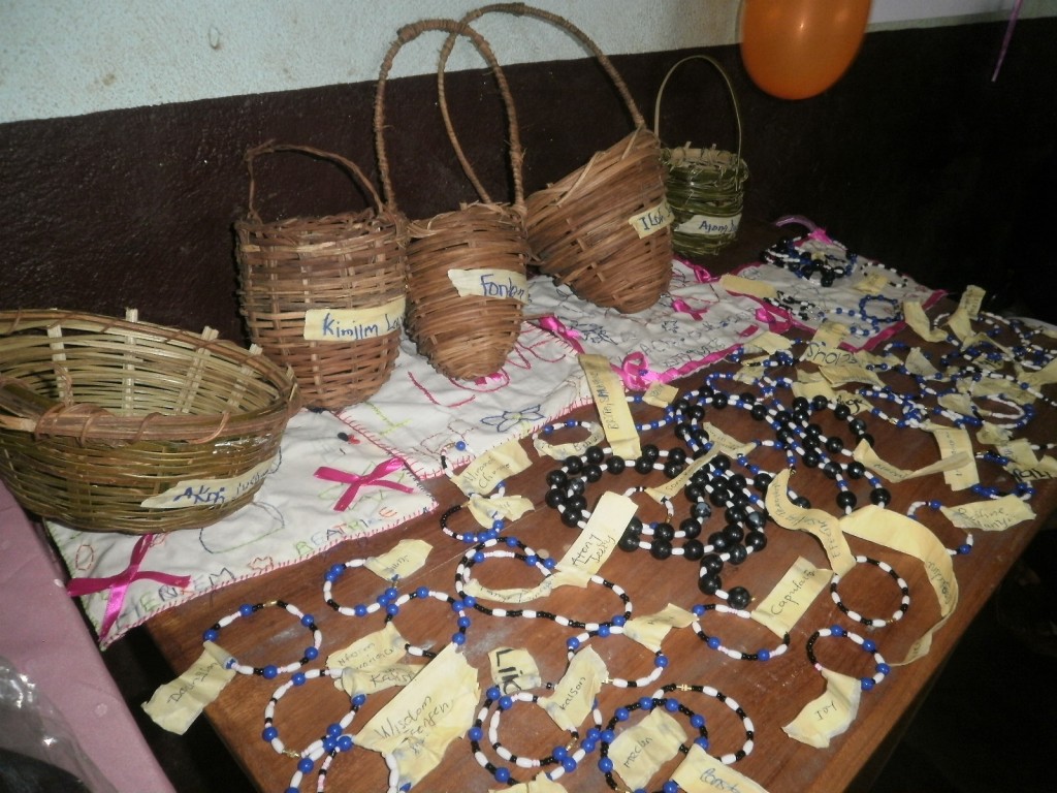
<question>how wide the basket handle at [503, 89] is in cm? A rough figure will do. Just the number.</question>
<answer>13</answer>
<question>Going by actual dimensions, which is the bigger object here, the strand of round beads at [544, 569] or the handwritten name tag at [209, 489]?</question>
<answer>strand of round beads</answer>
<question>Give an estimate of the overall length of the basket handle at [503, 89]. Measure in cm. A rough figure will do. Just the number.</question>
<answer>19</answer>
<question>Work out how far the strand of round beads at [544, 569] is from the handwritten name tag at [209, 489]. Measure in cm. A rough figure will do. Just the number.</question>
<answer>24</answer>
